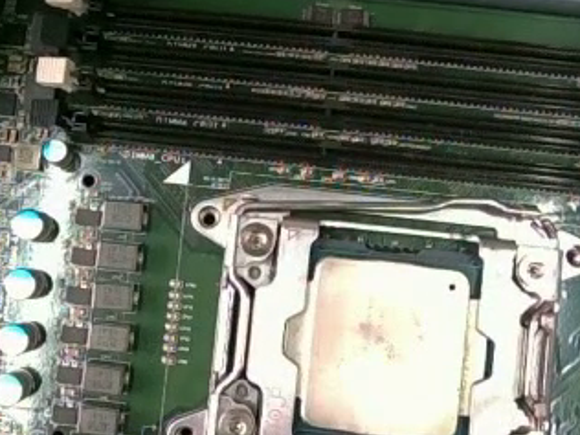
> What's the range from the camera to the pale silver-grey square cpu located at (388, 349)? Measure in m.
Approximately 0.180m.
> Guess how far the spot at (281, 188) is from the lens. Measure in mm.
Approximately 188mm.
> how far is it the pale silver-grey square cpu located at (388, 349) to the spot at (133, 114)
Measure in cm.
Approximately 8.8cm.
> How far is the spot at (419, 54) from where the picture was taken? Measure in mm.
Approximately 191mm.
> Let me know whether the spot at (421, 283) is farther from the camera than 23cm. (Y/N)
N.
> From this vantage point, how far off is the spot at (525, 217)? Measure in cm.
Approximately 19.1cm.
